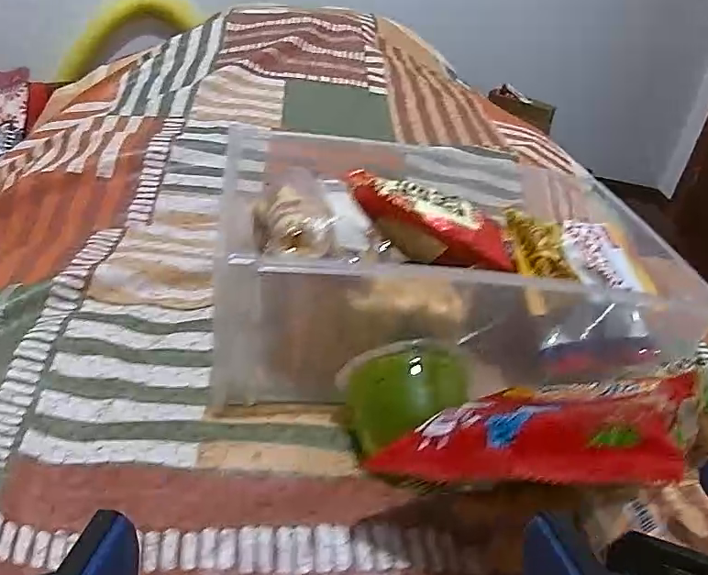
Depth to the green jelly cup @ <405, 386>, please. Reply in plain English.
=> About 210 millimetres.
Which object lies further away from the lens, pixel <66, 208> or pixel <604, 159>? Reply in plain English.
=> I'd go with pixel <604, 159>.
Checking: how far is the green jelly cup @ <405, 386> from pixel <127, 332>? Reply in plain English.
=> Looks like 146 millimetres.
From the camera, how far is pixel <658, 130>? Reply in plain English.
=> Estimated at 2089 millimetres.
Is it more than 600 millimetres from the camera to pixel <127, 332>?
=> No
how far away is pixel <146, 10> from pixel <604, 159>
Reply in plain English.
=> approx 1775 millimetres
From where the camera is, is pixel <81, 146> the more distant one compared to pixel <146, 10>?
=> No
